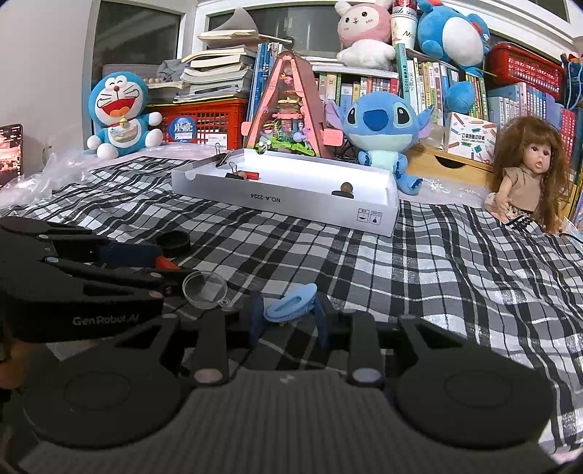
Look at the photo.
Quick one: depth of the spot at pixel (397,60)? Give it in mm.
507 millimeters from the camera.
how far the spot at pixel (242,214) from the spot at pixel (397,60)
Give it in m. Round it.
That's roughly 0.53 meters.
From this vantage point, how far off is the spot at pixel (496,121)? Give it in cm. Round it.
Its depth is about 44 centimeters.
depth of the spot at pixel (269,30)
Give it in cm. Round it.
Somewhere near 78 centimeters.
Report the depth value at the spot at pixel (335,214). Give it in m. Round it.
Roughly 0.29 meters from the viewpoint.
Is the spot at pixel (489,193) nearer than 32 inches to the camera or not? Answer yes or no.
Yes
